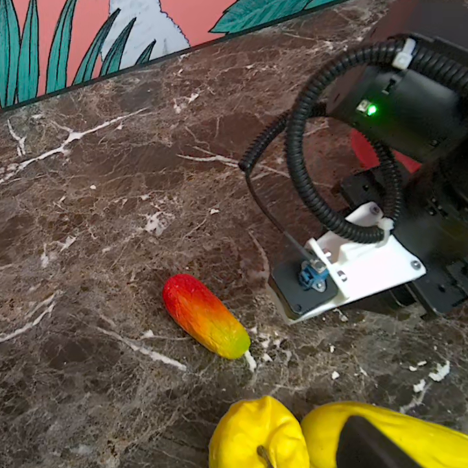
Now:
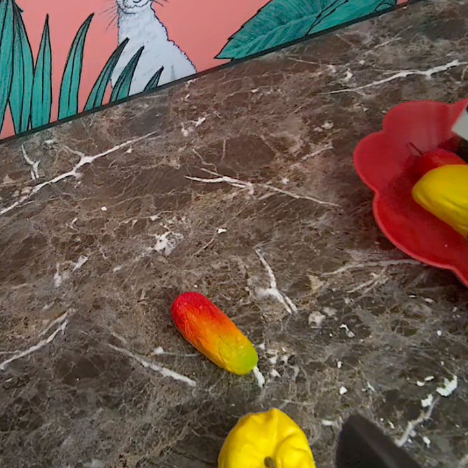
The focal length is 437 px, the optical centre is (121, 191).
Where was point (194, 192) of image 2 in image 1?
[187, 171]
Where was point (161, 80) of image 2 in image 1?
[153, 54]
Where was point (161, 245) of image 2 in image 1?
[152, 226]
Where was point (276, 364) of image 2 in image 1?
[268, 348]
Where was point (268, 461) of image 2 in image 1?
[261, 450]
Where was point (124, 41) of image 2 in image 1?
[115, 12]
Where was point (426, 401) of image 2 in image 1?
[418, 386]
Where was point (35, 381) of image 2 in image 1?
[20, 365]
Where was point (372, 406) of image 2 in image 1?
[364, 391]
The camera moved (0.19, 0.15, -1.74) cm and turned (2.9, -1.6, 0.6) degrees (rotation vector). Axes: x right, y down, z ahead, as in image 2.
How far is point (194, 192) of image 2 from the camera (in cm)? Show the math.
In image 1: (187, 171)
Lens distortion: small
Corrected for the turn = (187, 171) rotated by (-2.9, 1.6, -0.6) degrees = (199, 192)
Disparity in x = 199 − 194 = 5 px, too small to triangulate
Depth ≈ 51.0 cm
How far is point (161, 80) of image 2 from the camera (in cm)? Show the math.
In image 1: (153, 54)
Lens distortion: small, but non-square pixels can throw off triangulation
Depth ≈ 68.2 cm
